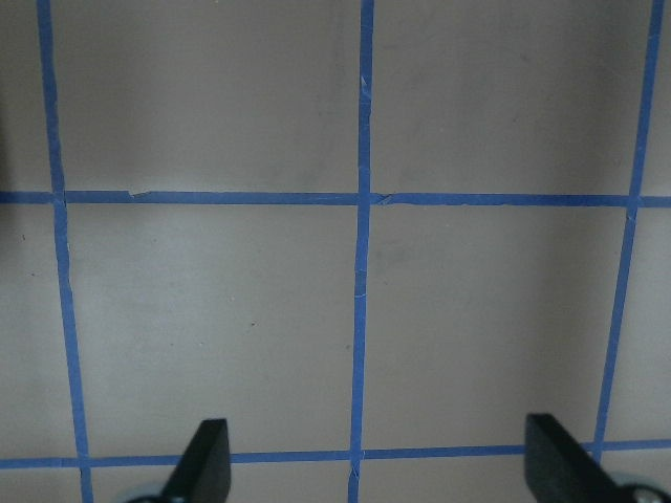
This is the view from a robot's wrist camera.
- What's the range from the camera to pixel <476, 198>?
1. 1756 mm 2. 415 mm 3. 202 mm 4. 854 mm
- 2
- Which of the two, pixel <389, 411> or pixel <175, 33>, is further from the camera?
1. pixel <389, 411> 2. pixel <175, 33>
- 1
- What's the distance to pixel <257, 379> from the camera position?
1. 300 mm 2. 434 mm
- 2
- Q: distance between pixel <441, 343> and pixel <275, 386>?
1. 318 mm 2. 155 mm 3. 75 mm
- 2
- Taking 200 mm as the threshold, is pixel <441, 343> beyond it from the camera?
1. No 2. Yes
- 2
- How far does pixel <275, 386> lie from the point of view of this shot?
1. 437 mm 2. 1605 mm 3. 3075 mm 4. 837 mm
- 1
